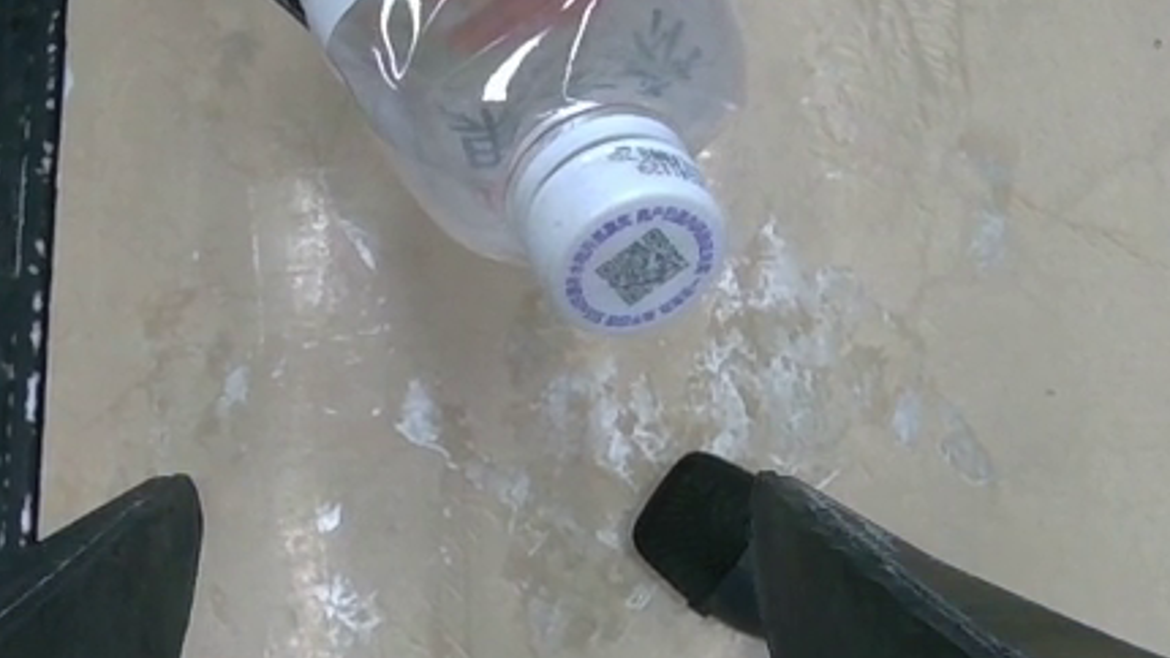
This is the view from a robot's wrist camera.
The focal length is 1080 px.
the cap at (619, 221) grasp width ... 2.8 centimetres
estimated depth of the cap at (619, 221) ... 15.5 centimetres
